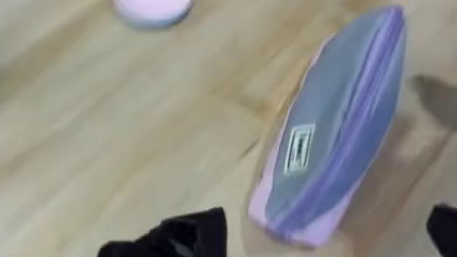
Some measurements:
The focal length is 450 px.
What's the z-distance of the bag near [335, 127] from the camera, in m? ~0.317 metres
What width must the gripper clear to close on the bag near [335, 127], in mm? ~79 millimetres
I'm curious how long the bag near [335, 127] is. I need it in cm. ~20.8 centimetres
